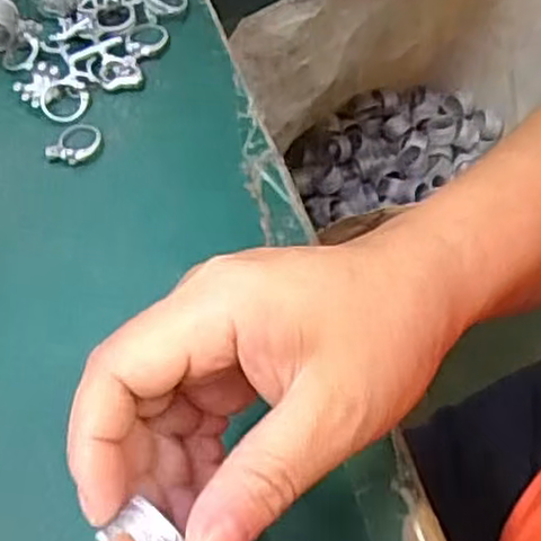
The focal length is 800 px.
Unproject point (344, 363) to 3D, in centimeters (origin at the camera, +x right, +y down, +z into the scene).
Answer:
(2.0, 2.5, 21.6)

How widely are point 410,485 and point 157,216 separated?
0.515 feet

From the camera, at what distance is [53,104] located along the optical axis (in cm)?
38.2

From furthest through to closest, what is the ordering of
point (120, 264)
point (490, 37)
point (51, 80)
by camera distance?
point (490, 37), point (51, 80), point (120, 264)

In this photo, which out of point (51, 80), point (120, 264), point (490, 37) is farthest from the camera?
point (490, 37)

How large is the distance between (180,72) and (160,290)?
119 mm

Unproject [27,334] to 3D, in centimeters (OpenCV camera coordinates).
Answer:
(-10.2, 2.6, 33.5)

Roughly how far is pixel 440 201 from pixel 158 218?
0.139m

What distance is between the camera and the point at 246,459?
0.213m

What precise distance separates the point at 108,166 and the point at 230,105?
0.218 ft

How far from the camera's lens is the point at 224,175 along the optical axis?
1.211 feet

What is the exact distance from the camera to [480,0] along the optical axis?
68.4cm

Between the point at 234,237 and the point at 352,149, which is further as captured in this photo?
the point at 352,149

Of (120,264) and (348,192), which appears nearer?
(120,264)

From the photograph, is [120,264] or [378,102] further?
[378,102]

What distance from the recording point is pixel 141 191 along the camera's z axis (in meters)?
0.365

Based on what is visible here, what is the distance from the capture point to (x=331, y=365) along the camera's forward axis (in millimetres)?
216

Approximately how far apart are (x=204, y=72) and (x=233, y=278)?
0.205m

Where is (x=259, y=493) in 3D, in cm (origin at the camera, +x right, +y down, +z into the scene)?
(-0.3, 5.7, 20.9)

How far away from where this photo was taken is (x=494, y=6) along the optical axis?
0.689 meters

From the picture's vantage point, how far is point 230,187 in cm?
36.5

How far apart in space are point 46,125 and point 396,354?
0.230 meters

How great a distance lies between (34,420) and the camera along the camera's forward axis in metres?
0.317
